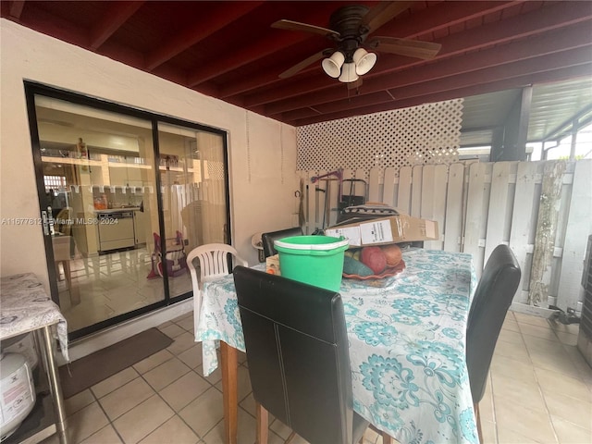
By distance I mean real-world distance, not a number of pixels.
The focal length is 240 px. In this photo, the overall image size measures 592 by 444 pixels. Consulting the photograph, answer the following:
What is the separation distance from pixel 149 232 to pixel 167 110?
4.36 ft

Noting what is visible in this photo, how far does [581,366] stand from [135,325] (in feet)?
12.5

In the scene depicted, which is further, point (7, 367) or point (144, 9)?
point (144, 9)

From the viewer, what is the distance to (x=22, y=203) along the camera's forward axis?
65.8 inches

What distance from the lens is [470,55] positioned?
2.11m

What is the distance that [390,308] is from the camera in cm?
97

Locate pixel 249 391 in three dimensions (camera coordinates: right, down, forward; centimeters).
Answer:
(-33, 119, 171)

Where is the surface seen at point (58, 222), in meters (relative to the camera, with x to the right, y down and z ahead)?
(-1.90, 0.00, 1.94)

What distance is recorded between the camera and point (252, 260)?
3.54m

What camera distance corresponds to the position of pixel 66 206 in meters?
2.01

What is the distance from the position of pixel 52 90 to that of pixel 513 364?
13.6 ft

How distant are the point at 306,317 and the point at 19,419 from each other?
159 cm

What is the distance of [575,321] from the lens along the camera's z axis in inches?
92.1

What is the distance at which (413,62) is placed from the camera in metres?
2.03

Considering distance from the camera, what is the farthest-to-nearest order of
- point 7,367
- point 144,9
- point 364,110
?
point 364,110 > point 144,9 > point 7,367

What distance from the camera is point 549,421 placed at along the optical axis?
1.44m

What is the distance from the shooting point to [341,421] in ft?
2.50

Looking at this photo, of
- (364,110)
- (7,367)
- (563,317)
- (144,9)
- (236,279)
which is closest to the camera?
(236,279)

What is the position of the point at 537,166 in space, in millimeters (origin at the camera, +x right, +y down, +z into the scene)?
(2530, -576, 2539)

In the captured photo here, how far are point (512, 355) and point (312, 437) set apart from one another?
2136 mm

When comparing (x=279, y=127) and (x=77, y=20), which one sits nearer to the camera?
(x=77, y=20)

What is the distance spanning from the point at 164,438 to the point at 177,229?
81.4 inches

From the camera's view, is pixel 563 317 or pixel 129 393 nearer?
pixel 129 393
